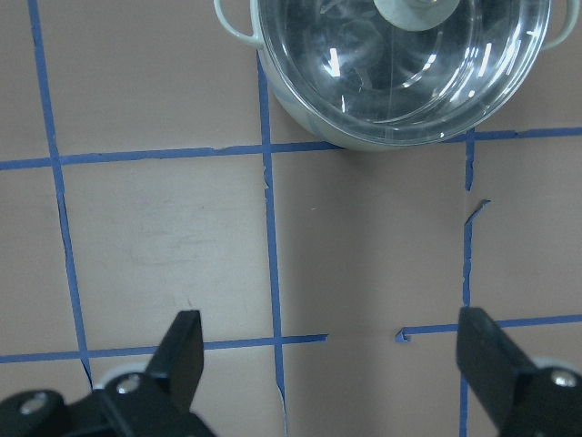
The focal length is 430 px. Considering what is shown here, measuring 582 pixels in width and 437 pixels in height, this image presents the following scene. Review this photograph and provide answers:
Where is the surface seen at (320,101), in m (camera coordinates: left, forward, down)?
(-0.019, 0.362, -0.098)

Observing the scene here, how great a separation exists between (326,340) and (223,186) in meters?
0.231

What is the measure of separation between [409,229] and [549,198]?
0.578 ft

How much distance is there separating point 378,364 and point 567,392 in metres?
0.479

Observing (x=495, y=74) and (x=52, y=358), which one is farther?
(x=52, y=358)

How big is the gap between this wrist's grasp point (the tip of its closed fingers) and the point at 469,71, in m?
0.343

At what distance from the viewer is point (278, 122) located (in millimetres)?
489

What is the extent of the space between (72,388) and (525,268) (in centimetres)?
58.7

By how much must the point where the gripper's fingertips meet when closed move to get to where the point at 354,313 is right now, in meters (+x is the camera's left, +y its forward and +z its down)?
(-0.059, 0.374, 0.082)

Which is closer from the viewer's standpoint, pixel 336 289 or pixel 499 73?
pixel 499 73

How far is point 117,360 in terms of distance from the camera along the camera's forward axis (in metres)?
0.527

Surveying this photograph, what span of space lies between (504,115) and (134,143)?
0.430 m

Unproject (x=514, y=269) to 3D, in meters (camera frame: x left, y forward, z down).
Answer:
(-0.271, 0.533, 0.065)

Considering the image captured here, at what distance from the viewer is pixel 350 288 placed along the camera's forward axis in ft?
1.728

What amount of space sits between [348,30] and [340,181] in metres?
0.164

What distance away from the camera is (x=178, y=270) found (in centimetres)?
51.2

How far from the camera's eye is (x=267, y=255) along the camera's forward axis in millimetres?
514

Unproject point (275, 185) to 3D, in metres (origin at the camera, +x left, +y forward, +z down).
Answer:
(0.027, 0.501, -0.038)

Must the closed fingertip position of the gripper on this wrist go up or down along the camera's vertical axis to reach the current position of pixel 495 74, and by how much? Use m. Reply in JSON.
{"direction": "up", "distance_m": 0.166}

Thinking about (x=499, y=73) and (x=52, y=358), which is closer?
(x=499, y=73)

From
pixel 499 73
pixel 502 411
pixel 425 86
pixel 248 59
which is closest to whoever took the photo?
pixel 502 411

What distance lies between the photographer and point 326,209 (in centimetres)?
50.8

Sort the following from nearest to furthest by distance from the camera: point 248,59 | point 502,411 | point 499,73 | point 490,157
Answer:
point 502,411 → point 499,73 → point 248,59 → point 490,157

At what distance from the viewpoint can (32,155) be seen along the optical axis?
1.575 ft

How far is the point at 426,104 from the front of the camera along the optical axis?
1.433ft

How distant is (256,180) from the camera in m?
0.498

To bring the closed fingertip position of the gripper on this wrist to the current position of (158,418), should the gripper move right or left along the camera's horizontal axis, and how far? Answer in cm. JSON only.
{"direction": "left", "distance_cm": 3.9}
